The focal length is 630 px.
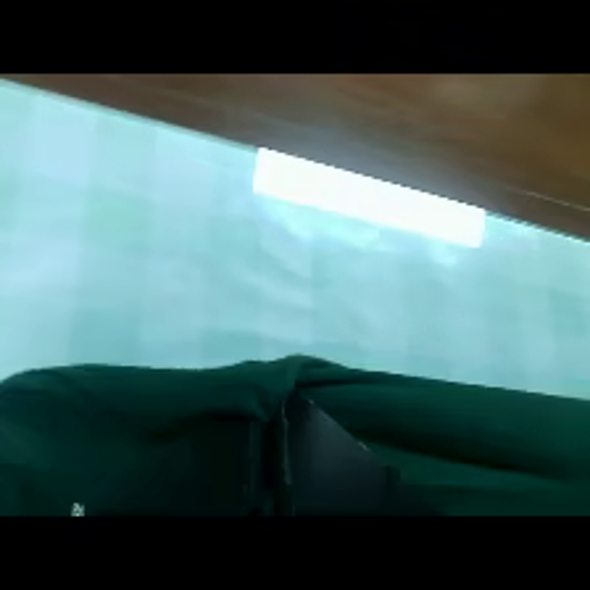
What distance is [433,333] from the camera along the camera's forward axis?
46.7 centimetres

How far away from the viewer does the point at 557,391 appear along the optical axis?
1.665 feet

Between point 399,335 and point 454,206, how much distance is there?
134 millimetres

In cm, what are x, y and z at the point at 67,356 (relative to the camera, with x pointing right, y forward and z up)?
(-11.5, 35.0, -2.9)

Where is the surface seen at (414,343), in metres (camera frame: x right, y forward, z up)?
(0.101, 0.457, -0.028)

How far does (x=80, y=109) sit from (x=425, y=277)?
270 millimetres

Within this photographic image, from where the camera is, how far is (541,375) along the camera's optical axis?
50.6 cm

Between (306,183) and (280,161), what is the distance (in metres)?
0.024

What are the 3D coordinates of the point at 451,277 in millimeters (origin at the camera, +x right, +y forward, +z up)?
(137, 490, 21)

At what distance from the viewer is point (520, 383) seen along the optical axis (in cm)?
49.3

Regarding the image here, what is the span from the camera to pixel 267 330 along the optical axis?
0.407 meters

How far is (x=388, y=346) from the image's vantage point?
1.470ft

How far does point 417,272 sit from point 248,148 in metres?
0.155

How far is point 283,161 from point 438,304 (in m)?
0.157

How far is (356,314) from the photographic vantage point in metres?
0.441

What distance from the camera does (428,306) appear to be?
0.471 metres

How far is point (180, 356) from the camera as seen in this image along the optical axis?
0.378m
